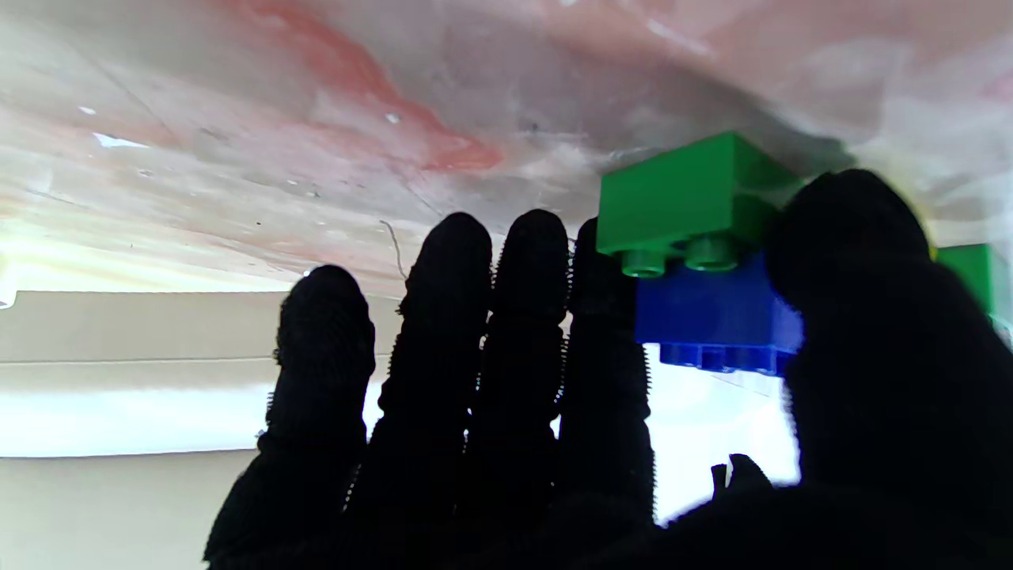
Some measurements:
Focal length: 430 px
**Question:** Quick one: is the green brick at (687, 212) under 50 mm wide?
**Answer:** Yes

